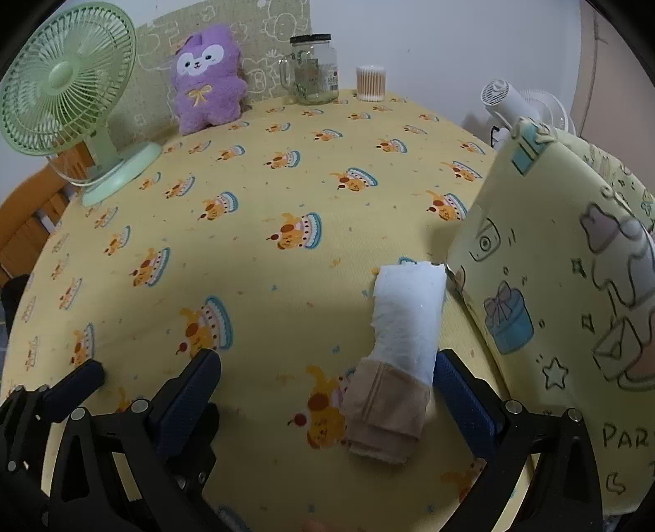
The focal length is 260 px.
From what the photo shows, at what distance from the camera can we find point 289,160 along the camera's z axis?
9.60 inches

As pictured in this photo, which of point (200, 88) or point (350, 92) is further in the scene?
point (350, 92)

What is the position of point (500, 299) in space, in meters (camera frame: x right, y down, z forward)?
(0.075, 0.014, 0.092)

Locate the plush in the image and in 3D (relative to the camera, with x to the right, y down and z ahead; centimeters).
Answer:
[205,81], at (-20.2, -31.5, 31.0)

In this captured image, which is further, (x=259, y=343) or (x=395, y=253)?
(x=395, y=253)

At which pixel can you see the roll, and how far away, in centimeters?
(404, 360), 9.7 centimeters

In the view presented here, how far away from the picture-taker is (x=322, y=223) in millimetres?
177

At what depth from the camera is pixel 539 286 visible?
0.068 m

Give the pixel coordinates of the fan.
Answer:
(67,85)

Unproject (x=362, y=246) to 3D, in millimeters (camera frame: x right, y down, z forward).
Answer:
(22, -12, 160)

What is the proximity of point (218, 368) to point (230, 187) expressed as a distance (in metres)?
0.173

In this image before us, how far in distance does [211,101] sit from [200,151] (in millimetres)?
128

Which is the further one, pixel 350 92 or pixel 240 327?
pixel 350 92

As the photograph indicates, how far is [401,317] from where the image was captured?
110mm

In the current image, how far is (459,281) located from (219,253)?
0.494 feet

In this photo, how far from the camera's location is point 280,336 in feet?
0.406

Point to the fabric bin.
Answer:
(568, 286)

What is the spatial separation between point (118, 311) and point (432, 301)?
0.664 ft

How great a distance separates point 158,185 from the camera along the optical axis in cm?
25.1

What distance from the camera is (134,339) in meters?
0.123

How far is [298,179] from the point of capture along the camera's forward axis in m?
0.217
